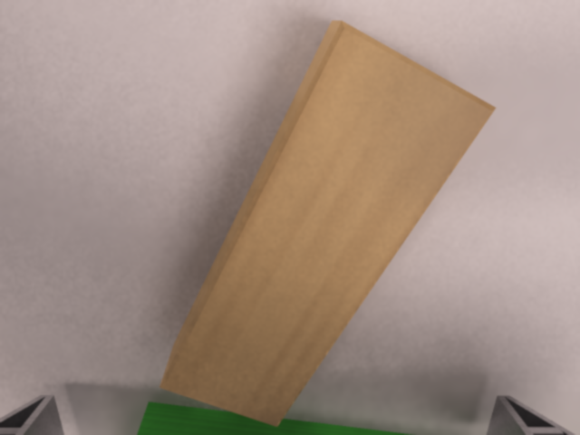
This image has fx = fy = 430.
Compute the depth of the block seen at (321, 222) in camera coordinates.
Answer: Maybe 7.1 cm.
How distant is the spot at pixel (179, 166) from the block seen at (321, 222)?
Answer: Around 3.0 cm, point to point.
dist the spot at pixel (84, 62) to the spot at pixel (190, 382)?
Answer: They're about 6.3 cm apart.
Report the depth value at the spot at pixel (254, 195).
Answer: Close to 7.0 cm.
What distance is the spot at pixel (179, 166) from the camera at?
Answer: I'd say 8.1 cm.
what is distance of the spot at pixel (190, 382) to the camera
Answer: About 8.5 cm from the camera.
